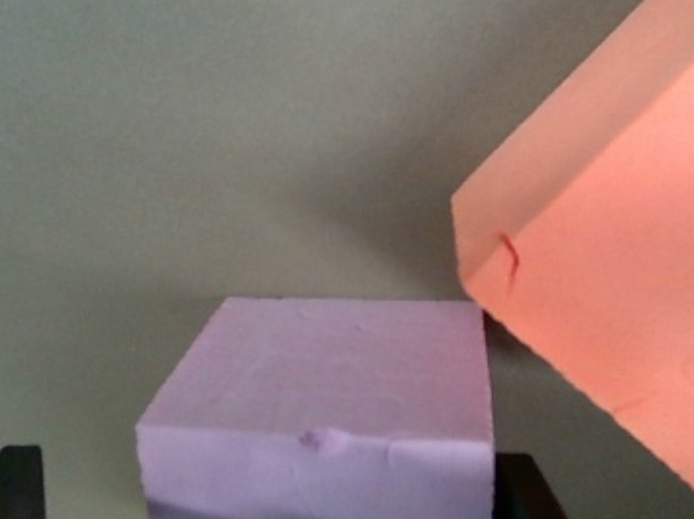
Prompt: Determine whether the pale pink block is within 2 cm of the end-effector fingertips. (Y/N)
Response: N

